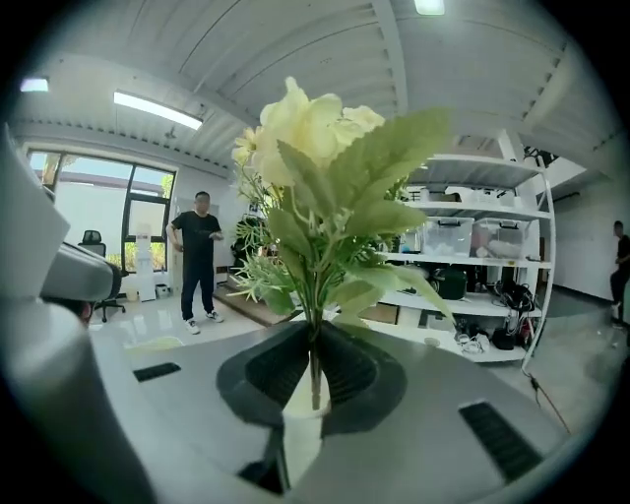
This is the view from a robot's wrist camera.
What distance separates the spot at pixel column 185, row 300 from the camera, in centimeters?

131.9

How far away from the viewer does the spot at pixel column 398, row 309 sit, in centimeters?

115.8

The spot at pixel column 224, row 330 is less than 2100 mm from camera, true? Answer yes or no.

Yes

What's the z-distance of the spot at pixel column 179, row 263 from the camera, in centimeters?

206.7

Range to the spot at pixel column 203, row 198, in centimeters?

132.1

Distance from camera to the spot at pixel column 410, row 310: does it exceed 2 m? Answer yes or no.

No

